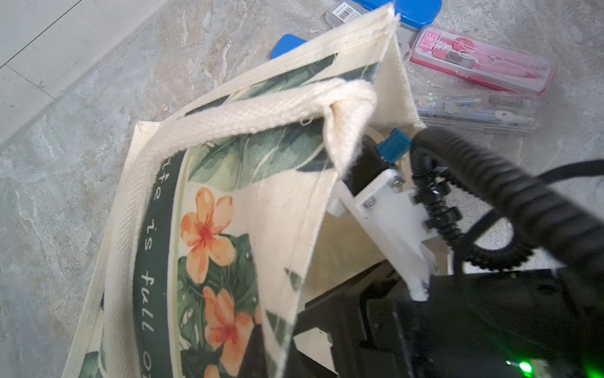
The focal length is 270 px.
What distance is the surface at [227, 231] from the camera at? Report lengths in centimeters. The surface at [227, 231] sits about 11.9 cm away.
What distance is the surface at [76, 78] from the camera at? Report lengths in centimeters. The surface at [76, 78] sits about 43.5 cm away.
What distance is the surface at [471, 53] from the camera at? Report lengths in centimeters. The surface at [471, 53] sits about 37.0 cm away.
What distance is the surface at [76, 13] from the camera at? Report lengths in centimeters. The surface at [76, 13] sits about 38.8 cm away.
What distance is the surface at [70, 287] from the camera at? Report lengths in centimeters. The surface at [70, 287] sits about 33.3 cm away.
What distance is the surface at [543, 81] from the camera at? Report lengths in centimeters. The surface at [543, 81] sits about 35.1 cm away.
